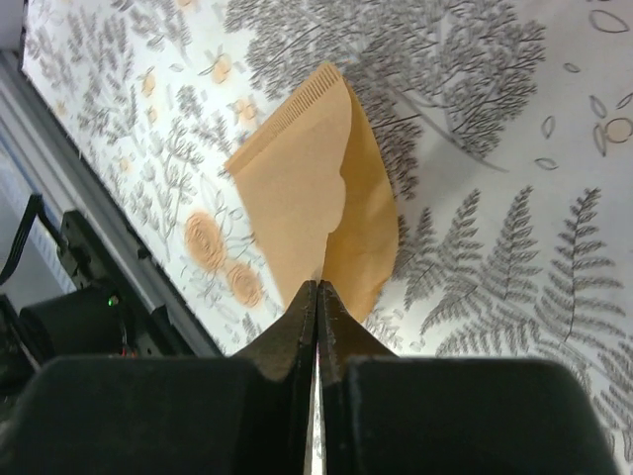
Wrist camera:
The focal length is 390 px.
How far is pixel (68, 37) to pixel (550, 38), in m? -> Approximately 0.324 metres
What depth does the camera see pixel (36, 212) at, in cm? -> Approximately 29.8 centimetres
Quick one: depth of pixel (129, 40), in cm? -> Approximately 24.8 centimetres
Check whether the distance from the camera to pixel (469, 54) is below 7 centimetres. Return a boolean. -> False
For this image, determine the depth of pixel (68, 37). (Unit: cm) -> Approximately 28.9 centimetres
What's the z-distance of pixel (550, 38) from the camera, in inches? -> Approximately 4.9 inches
